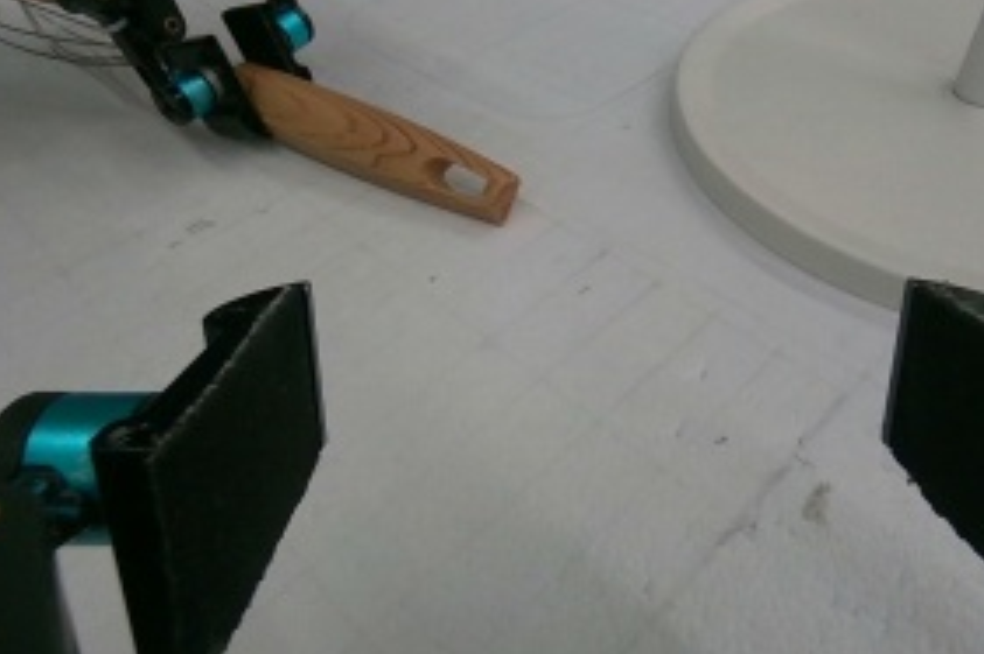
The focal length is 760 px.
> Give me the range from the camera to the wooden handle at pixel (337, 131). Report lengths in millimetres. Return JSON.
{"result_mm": 252}
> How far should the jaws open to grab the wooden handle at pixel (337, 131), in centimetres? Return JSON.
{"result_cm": 2.3}
